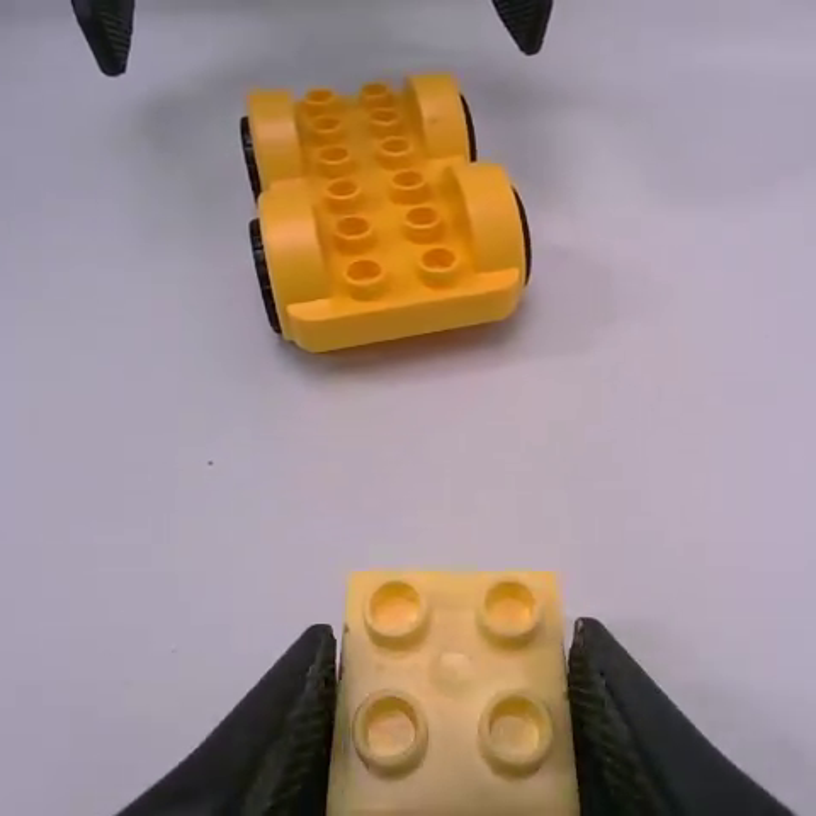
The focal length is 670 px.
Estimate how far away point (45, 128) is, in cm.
22.8
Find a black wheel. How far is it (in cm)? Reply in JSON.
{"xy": [255, 225], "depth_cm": 14.5}
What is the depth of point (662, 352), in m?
0.159
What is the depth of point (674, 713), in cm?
6.7
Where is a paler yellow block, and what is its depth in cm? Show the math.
Position in the image: (453, 726)
Opposite edges: (339, 693), (565, 693)
Apparent size = 565 − 339 = 226 px
Real size ≈ 3.0 cm
Distance from the camera = focal length × real size / apparent size = 670 × 3.0 / 226 = 8.9 cm
